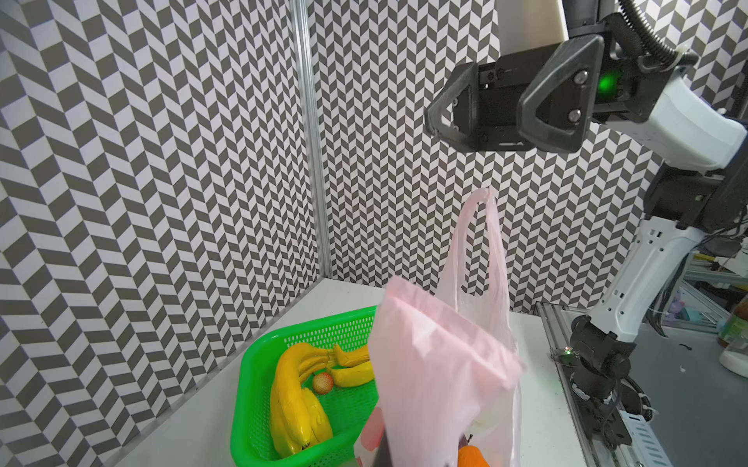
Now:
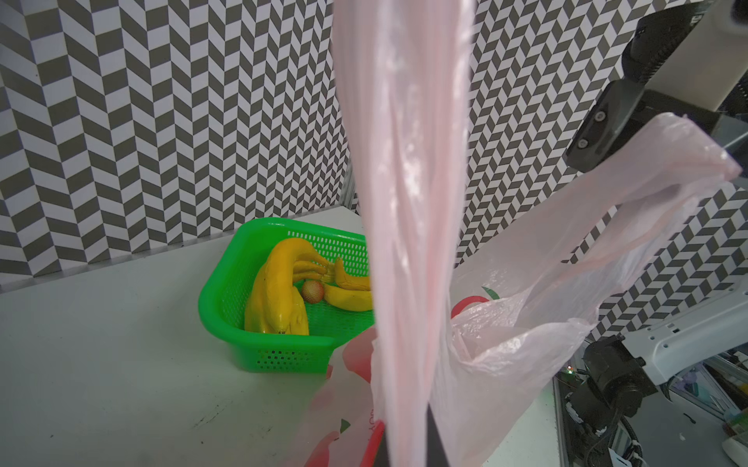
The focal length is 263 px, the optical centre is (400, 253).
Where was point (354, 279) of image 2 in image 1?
[354, 353]
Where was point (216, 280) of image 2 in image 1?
[239, 423]
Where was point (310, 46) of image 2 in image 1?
[251, 170]
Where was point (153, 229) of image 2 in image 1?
[167, 388]
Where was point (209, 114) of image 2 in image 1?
[185, 270]
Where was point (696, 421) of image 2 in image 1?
[692, 346]
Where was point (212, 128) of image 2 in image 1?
[191, 279]
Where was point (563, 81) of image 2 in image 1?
hidden
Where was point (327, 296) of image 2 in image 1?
[336, 381]
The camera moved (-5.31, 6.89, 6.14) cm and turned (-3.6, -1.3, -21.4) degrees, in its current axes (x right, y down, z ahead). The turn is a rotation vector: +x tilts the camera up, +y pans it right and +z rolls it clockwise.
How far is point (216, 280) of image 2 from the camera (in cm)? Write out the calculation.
Same point in image 1: (239, 423)
Lens distortion: small, but non-square pixels can throw off triangulation
Depth ~ 30.4 cm
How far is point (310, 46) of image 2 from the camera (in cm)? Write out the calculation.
Same point in image 1: (251, 170)
Lens distortion: small, but non-square pixels can throw off triangulation
Depth ~ 53.3 cm
